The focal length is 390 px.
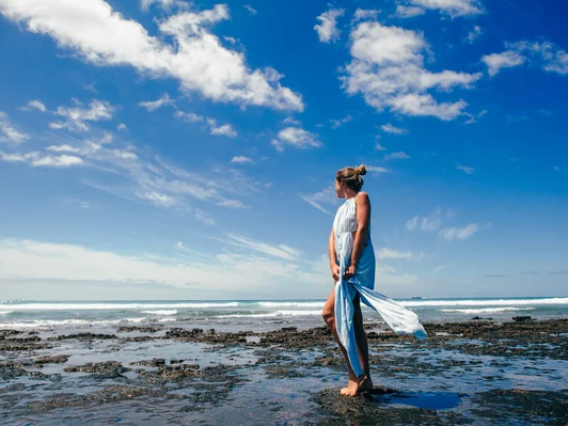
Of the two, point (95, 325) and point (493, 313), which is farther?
point (493, 313)

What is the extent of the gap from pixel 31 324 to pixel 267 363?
22.9m

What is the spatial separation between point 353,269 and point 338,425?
6.02 ft

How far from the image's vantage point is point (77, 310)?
152ft

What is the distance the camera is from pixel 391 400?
15.7ft

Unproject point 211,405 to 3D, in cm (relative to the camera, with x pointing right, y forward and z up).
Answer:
(-88, 474, -234)

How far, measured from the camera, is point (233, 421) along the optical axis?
4097mm

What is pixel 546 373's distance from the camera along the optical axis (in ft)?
21.2

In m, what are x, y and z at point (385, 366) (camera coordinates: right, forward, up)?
(1.87, 7.21, -2.83)

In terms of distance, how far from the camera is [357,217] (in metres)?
5.19

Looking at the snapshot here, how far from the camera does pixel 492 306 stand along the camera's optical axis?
5127cm

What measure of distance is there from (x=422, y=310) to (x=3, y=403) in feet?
138

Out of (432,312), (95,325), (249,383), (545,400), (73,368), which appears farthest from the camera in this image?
(432,312)

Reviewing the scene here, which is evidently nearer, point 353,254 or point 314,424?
point 314,424

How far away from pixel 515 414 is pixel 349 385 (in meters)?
1.82

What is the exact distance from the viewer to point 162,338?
14.0m

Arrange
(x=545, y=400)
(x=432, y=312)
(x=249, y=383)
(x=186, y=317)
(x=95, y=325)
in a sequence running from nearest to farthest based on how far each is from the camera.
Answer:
(x=545, y=400) → (x=249, y=383) → (x=95, y=325) → (x=186, y=317) → (x=432, y=312)

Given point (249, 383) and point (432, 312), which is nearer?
point (249, 383)

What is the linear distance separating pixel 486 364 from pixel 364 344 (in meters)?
3.85

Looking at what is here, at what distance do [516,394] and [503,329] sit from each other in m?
12.3

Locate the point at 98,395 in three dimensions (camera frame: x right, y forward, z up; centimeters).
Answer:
(-252, 528, -248)

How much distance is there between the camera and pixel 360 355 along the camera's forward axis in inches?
200

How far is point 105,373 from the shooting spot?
7.10 metres
